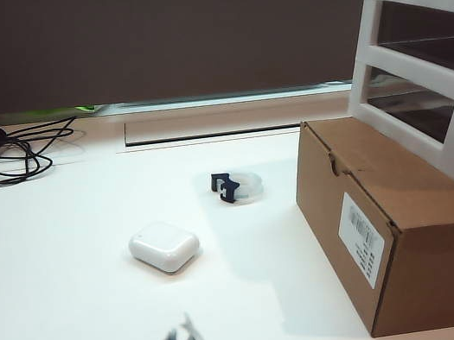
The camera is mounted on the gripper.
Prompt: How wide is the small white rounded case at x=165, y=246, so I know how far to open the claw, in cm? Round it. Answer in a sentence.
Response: For the small white rounded case at x=165, y=246, the width is 5 cm.

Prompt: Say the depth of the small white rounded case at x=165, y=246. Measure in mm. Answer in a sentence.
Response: The camera is separated from the small white rounded case at x=165, y=246 by 316 mm.

